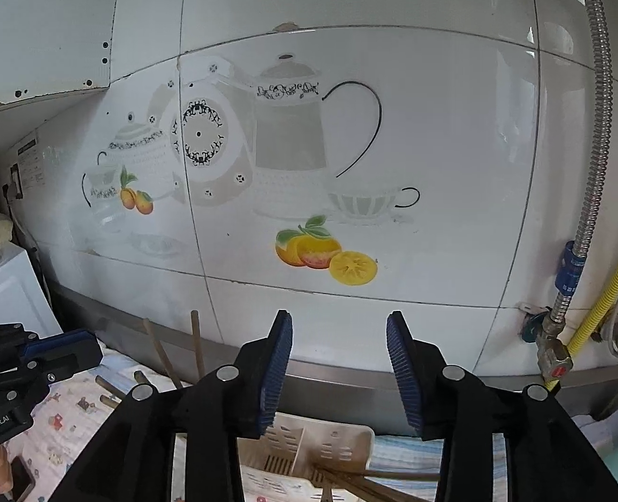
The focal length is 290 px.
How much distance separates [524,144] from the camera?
0.180 metres

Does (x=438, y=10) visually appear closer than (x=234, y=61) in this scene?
Yes

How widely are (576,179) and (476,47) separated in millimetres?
146

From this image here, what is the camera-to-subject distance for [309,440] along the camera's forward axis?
257mm

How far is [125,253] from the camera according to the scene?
1.211ft

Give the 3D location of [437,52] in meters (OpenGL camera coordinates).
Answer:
(0.095, 0.154, -0.171)

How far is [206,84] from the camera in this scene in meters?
0.233

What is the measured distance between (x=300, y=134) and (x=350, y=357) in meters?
0.251

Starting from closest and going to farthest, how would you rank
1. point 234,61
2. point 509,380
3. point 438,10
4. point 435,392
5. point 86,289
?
point 435,392 → point 438,10 → point 234,61 → point 509,380 → point 86,289

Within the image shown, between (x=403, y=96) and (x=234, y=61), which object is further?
(x=234, y=61)

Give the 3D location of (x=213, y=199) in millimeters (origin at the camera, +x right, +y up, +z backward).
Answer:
(-99, 52, -286)

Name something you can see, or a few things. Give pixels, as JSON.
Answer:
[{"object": "white appliance", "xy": [0, 298]}]

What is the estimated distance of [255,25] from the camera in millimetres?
198

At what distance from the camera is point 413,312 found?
279mm

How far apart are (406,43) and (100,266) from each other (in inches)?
20.85

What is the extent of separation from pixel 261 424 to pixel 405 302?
0.770ft

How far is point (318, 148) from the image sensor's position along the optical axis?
23.5cm

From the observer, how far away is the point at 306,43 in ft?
0.644
